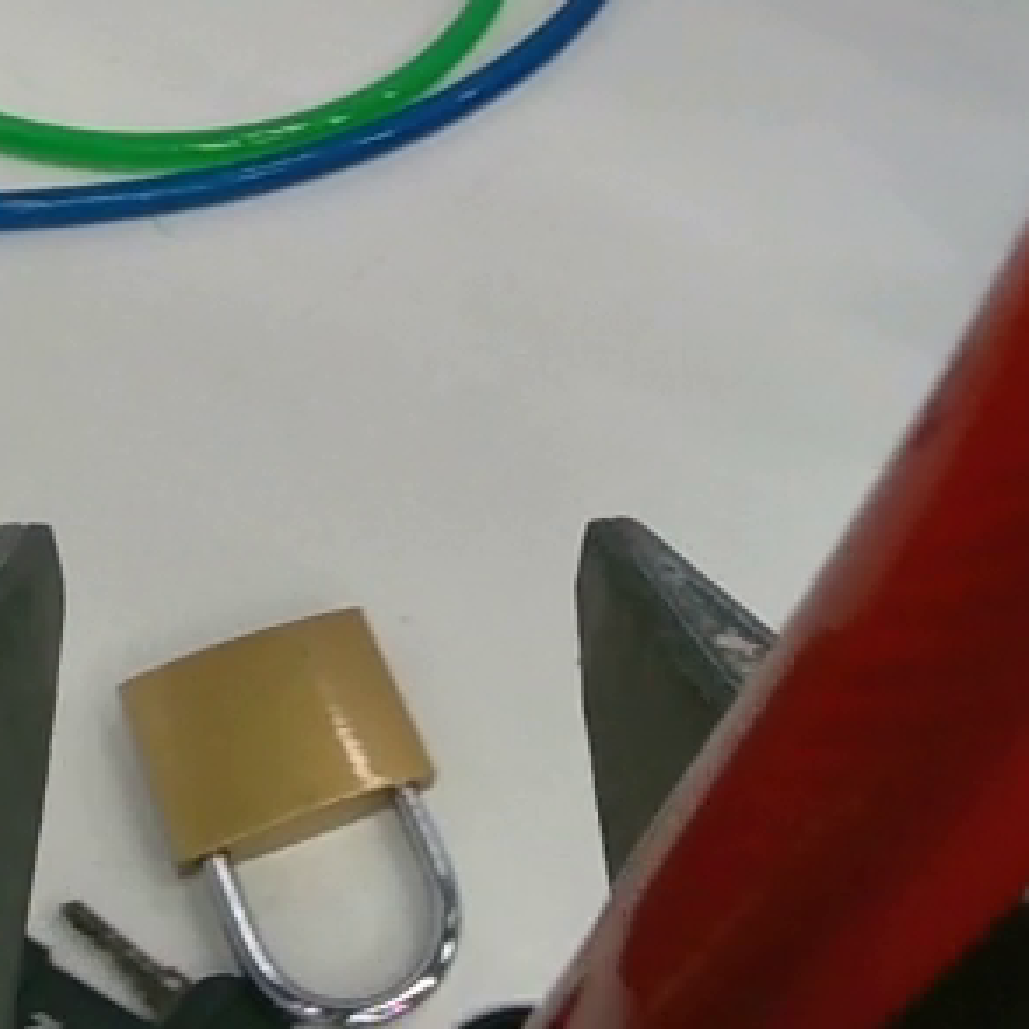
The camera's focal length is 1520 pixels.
The real-world length of the brass padlock at (271, 722) comes to approximately 96 mm.
The span of the brass padlock at (271, 722) from edge to edge is 59 mm.
